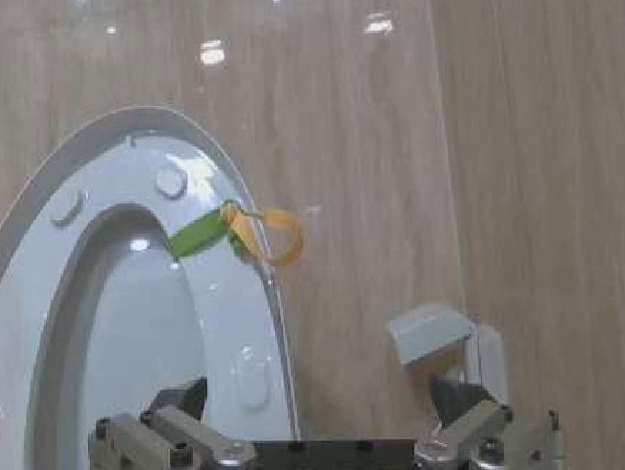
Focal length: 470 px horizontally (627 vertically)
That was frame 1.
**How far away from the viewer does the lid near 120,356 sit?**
20.7 in

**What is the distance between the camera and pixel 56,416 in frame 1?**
20.1 in

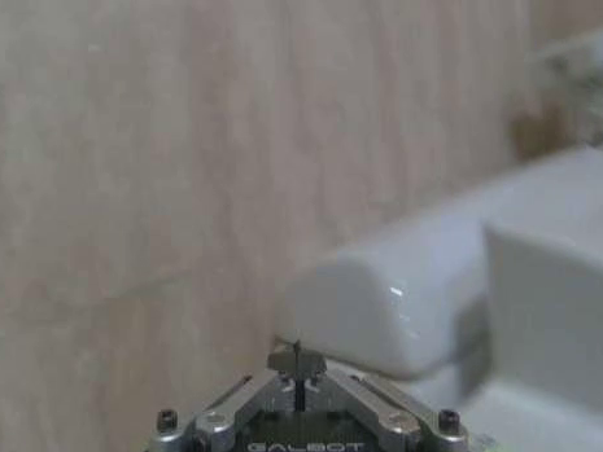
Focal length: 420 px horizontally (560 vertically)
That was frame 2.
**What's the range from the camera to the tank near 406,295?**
11.4 in

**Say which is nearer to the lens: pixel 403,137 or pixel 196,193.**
pixel 196,193

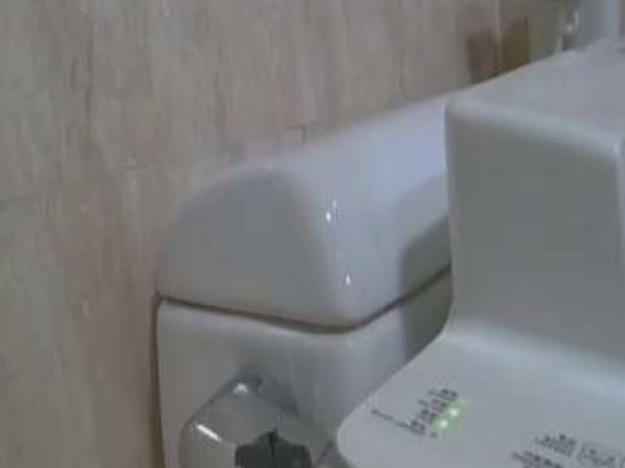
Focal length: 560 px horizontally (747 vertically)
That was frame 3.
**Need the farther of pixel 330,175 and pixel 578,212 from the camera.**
pixel 330,175

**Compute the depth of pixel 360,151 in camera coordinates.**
12.0 in

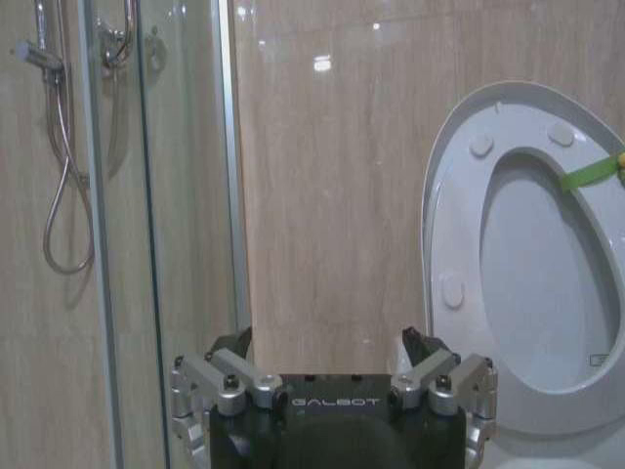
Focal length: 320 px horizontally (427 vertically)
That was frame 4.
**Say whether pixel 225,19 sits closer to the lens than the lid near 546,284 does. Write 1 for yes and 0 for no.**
0

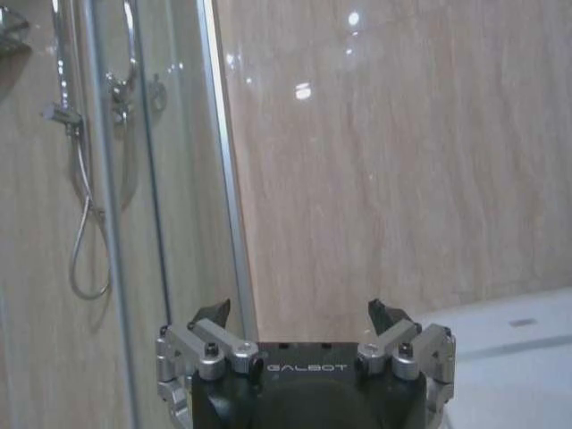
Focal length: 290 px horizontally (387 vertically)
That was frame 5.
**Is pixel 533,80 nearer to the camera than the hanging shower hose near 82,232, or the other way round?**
pixel 533,80

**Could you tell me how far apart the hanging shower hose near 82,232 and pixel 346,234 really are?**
33.2 in

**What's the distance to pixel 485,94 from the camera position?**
31.2 in

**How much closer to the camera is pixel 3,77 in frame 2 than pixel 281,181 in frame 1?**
20.8 in

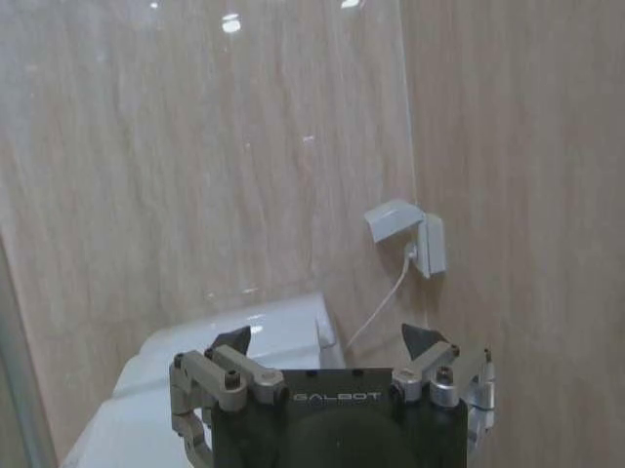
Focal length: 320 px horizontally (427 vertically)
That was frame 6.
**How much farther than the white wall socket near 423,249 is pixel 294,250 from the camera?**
4.9 in

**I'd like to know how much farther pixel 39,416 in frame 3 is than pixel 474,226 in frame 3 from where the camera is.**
2.5 in

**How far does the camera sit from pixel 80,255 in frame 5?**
37.5 in

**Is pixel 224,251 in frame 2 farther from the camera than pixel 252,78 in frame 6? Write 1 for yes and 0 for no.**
0

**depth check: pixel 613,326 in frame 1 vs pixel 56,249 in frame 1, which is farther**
pixel 56,249 in frame 1

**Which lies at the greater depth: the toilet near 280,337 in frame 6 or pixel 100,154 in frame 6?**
pixel 100,154 in frame 6

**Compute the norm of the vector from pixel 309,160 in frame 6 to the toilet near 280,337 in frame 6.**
13.6 in

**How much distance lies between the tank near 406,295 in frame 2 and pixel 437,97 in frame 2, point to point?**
14.3 in

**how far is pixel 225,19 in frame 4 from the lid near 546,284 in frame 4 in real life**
33.6 in

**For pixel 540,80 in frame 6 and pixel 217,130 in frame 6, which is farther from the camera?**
pixel 217,130 in frame 6

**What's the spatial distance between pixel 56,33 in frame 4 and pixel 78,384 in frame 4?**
29.8 in

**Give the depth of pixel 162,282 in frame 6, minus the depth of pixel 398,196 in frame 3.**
20.7 in

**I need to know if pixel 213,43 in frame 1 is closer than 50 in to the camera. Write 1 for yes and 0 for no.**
1

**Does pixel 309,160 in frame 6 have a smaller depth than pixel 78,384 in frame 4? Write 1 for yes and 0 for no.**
1

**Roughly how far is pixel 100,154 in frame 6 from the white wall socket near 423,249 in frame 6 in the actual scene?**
32.0 in

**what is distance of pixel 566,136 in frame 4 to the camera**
20.7 in

